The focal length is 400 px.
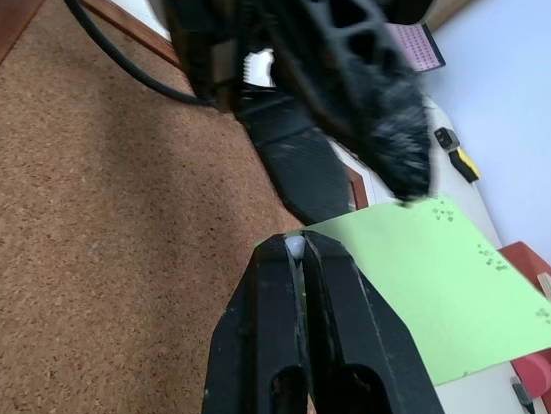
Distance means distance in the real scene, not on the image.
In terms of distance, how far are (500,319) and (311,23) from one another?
0.084 metres

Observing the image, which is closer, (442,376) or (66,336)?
(442,376)

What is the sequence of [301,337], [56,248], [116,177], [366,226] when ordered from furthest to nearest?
[116,177], [56,248], [366,226], [301,337]

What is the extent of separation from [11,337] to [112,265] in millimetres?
43

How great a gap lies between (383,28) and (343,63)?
0.013m

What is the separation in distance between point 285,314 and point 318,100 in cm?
4.9

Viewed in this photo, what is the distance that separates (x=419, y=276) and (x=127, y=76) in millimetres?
182

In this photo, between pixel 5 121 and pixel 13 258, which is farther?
pixel 5 121

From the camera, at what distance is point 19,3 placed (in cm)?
17.7

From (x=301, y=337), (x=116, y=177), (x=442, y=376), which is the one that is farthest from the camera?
(x=116, y=177)

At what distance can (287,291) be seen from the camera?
0.072 m

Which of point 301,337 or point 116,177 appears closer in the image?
point 301,337

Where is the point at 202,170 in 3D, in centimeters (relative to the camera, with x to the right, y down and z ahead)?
(-4.0, -2.0, 21.7)

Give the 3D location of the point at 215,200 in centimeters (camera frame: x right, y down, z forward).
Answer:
(-3.2, -0.3, 21.3)

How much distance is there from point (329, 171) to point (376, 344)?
0.266ft

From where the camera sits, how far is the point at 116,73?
20.5 centimetres

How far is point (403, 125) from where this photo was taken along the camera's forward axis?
89 millimetres

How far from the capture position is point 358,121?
0.088 meters

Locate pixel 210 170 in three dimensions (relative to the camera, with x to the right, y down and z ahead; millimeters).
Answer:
(-37, -20, 222)

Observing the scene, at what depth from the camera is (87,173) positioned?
16.2 cm

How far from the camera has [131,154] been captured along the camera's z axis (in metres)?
0.185

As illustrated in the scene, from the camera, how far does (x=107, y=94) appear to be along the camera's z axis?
0.633ft

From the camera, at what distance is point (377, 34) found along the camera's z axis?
8.3 centimetres
